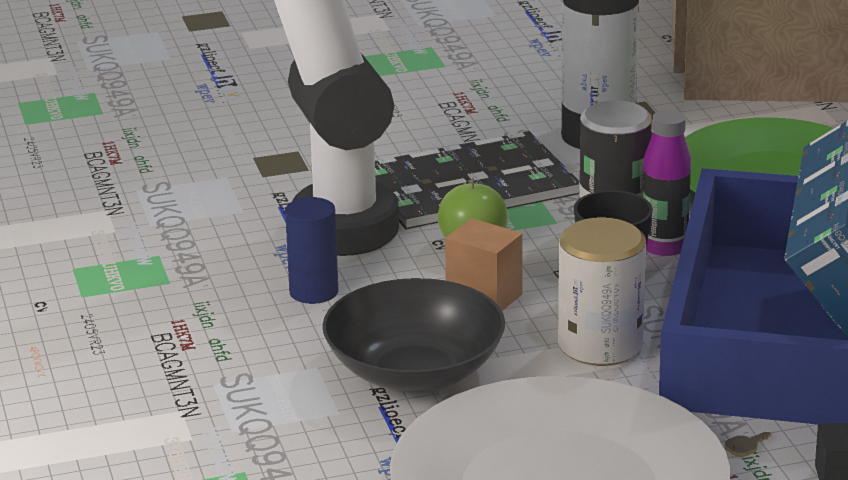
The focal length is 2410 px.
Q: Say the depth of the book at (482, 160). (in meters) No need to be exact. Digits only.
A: 2.4
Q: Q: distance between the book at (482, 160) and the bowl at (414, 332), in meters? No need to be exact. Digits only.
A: 0.3
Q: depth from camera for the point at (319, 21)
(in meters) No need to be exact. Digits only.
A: 2.2
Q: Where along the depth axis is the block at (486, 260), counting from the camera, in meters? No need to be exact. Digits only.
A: 2.1
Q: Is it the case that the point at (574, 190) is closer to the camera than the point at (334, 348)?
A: no
